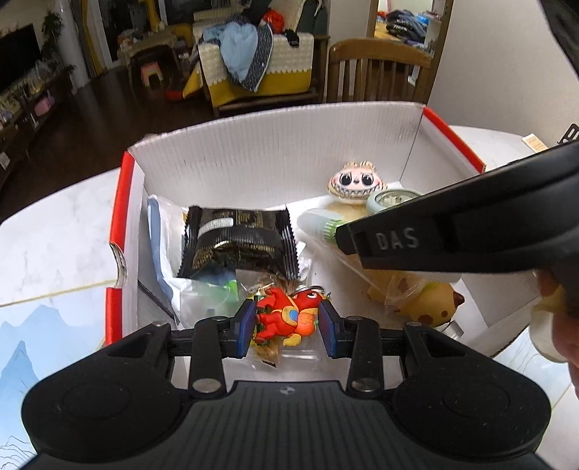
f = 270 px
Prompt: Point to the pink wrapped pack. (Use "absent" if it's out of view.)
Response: absent

